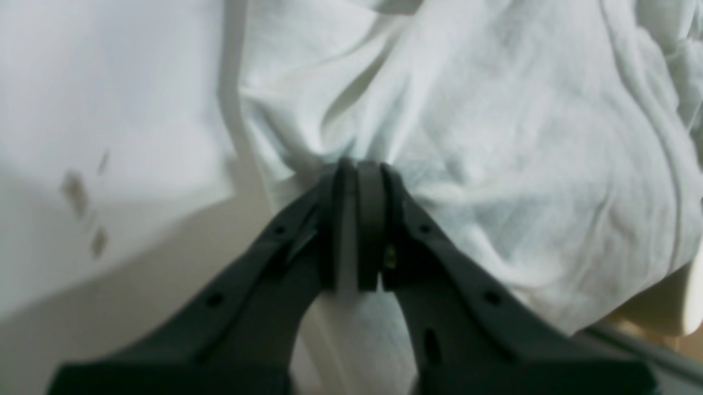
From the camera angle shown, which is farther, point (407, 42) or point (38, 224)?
point (407, 42)

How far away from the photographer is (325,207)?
0.303 ft

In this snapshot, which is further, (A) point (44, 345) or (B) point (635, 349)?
(B) point (635, 349)

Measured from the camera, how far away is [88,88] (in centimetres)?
8.7

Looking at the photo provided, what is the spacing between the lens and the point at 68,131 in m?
0.086

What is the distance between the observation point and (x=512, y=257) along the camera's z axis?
0.153 m

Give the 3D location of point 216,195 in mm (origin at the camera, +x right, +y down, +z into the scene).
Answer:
(-49, -2, 104)

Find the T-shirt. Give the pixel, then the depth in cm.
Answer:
(522, 137), 15.1 cm

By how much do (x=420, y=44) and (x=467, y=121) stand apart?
0.132 feet

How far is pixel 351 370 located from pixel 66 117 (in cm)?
13.4

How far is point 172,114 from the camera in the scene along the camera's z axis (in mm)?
96

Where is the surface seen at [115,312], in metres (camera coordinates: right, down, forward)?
(-0.079, 0.037, 0.096)

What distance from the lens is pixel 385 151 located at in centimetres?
12.4

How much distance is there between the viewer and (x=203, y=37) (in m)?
0.098

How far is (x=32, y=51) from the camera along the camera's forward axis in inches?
3.17

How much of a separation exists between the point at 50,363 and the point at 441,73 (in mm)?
178

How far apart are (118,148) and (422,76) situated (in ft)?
0.377

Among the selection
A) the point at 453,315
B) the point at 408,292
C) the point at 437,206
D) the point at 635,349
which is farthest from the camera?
the point at 635,349
